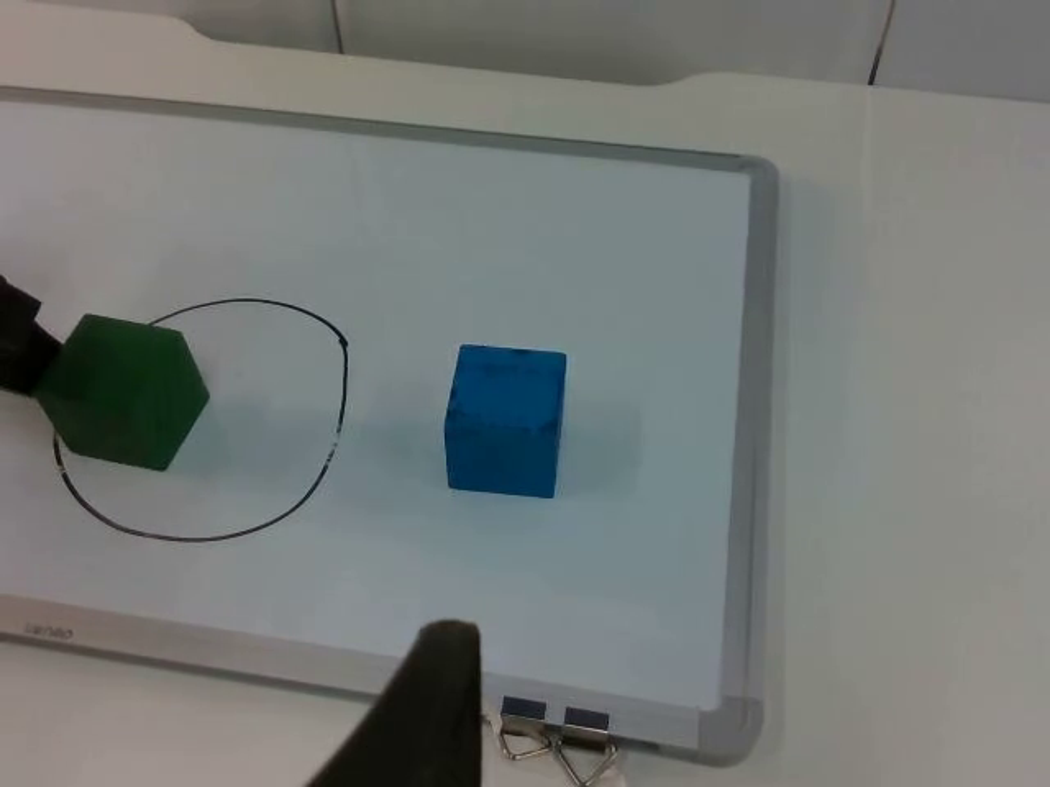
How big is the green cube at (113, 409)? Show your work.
True span ≈ 7.3 cm
Edge pixels: (85, 456), (163, 329)
Apparent span = √((163 − 85)² + (456 − 329)²) = 149 px
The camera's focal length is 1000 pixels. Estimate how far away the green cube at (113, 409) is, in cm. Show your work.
Distance from the camera = focal length × true span ÷ apparent span = 1000 × 7.3 ÷ 149 = 49.0 cm
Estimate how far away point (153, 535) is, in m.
0.460
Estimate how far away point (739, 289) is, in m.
0.564
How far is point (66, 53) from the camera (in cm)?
75.0
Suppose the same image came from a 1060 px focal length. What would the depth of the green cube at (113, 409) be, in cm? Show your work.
Distance from the camera = focal length × true span ÷ apparent span = 1060 × 7.3 ÷ 149 = 51.9 cm
